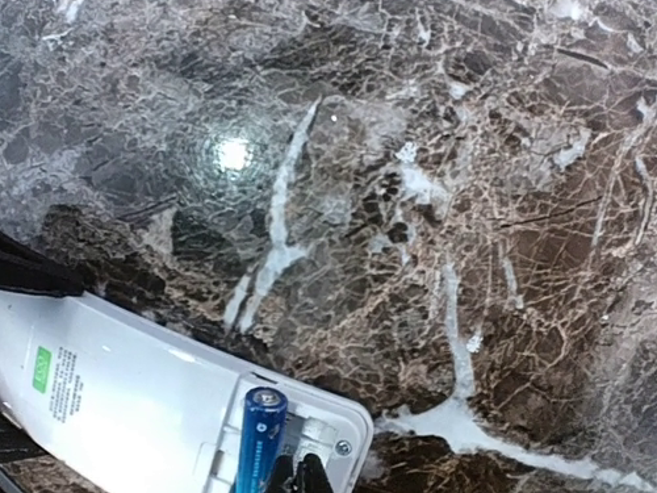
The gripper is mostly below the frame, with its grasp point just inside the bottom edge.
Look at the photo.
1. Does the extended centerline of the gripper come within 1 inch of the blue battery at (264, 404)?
yep
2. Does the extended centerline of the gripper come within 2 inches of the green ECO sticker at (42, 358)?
nope
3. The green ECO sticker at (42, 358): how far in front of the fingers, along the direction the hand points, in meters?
0.035 meters
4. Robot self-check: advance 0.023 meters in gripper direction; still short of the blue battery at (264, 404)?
nope
